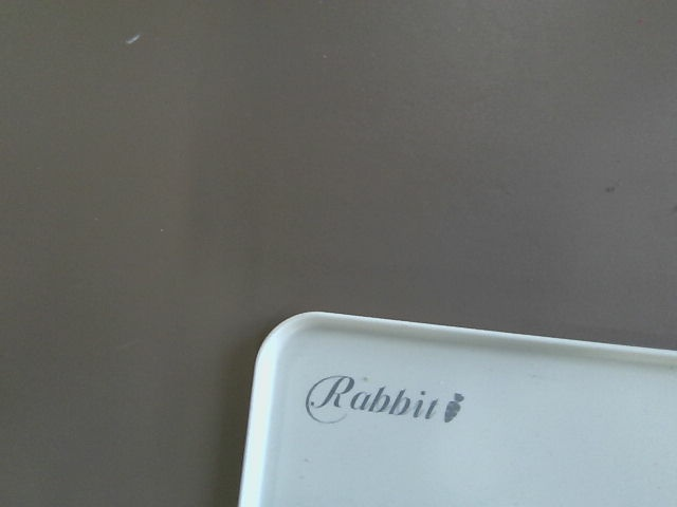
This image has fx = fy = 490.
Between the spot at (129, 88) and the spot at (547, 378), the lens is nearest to the spot at (547, 378).
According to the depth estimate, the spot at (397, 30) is 29.4 cm from the camera.
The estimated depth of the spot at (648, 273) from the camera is 26.8 cm.
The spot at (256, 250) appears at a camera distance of 29.4 cm.
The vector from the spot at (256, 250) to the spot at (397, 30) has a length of 15.8 cm.
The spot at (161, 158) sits 30.6 cm from the camera.
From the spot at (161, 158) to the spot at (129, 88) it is 5.2 cm.
